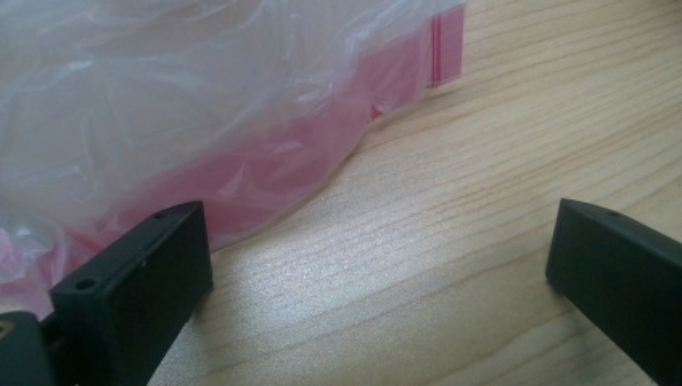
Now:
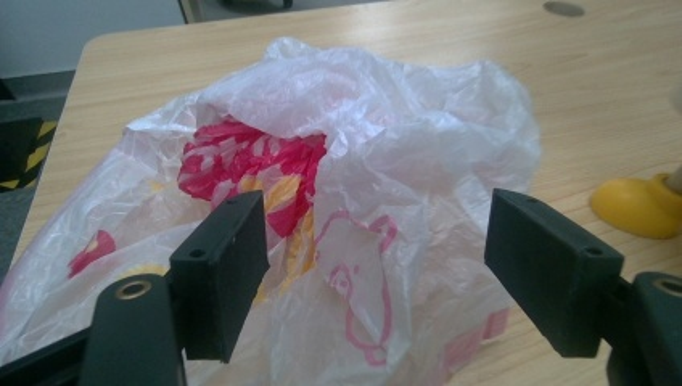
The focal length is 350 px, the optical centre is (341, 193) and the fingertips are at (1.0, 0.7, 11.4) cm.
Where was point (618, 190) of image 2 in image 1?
out of view
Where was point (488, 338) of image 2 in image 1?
[438, 83]
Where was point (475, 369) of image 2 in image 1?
[419, 117]
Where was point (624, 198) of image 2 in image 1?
out of view
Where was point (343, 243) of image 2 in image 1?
out of view
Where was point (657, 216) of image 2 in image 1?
out of view
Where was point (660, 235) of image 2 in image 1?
out of view
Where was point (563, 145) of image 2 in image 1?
out of view
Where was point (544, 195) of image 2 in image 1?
out of view
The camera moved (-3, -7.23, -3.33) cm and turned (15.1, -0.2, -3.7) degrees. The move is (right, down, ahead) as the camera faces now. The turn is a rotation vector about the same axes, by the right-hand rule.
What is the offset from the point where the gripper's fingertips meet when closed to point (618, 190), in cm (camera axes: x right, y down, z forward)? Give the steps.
Match in image 1: out of view, so can't triangulate
Depth: about 21.0 cm
Right of the camera: about 16.8 cm
Down from the camera: about -0.2 cm
From the fingertips = (right, down, depth) - fingertips = (16.8, -0.2, 21.0) - (1.0, 0.7, 11.4) = (15.8, -0.9, 9.6) cm
Between the fingers? no
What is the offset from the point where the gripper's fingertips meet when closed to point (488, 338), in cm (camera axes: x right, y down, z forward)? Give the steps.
Match in image 1: (438, 83)
Lens distortion: small
Corrected for the turn = (438, 83) rotated by (-15.1, 0.2, 3.7) degrees = (439, 185)
Shift in y = 185 - 338 = -153 px
Pixels from centre = 185 - 193 = -8 px
Depth = (focal length * move down - pixels from centre * move ahead) / shift = (350 * (-7.23) - (-8) * (-3.33)) / (-153) = (-2530.5 - 26.64) / (-153) = -2557.14 / (-153) = 16.7 cm
Right of the camera = (x - centre x) * depth / focal length = (488 - 341) * 16.7 / 350 = 7.0 cm
Down from the camera = (y - centre y) * depth / focal length = (338 - 193) * 16.7 / 350 = 6.9 cm
From the fingertips = (right, down, depth) - fingertips = (7.0, 6.9, 16.7) - (1.0, 0.7, 11.4) = (6.0, 6.2, 5.3) cm
Between the fingers? no
